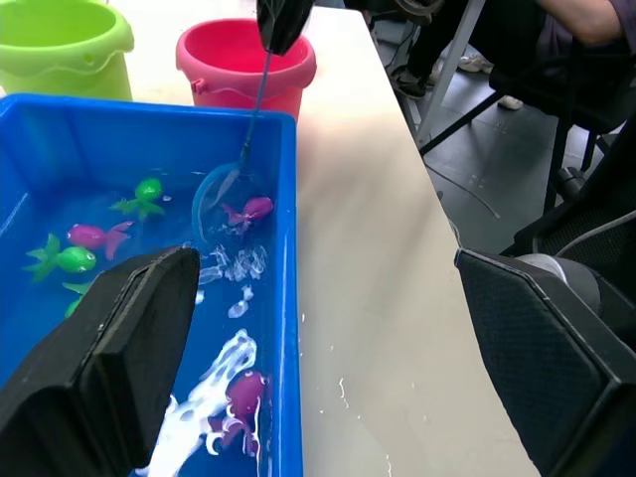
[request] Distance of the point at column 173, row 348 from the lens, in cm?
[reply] 8.0cm
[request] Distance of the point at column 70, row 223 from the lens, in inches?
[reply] 10.0in
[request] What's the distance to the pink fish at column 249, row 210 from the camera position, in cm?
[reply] 27.0cm
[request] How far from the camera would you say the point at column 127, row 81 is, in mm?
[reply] 312mm
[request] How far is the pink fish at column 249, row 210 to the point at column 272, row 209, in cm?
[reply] 1.7cm
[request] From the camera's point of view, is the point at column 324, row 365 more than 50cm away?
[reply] Nope
